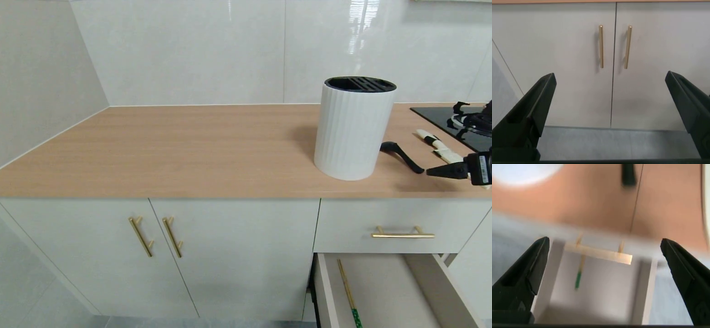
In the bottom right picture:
[request] I wonder if the surface at x=608, y=180 is further away from the camera than the wooden chopstick at x=579, y=275. (Y/N)
[reply] N
[request] Compare the depth of the surface at x=619, y=296 and the surface at x=700, y=220. Which is farther?
[reply] the surface at x=619, y=296
[request] Give the depth of the surface at x=699, y=267 relative to the camera.
[reply] 0.09 metres
[request] From the camera, how far is the surface at x=659, y=198?
[reply] 0.18 metres
[request] the depth at the surface at x=584, y=216?
[reply] 0.18 metres
[request] So how far is the surface at x=625, y=175 from the wooden chopstick at x=579, y=275?
[reply] 0.43 metres
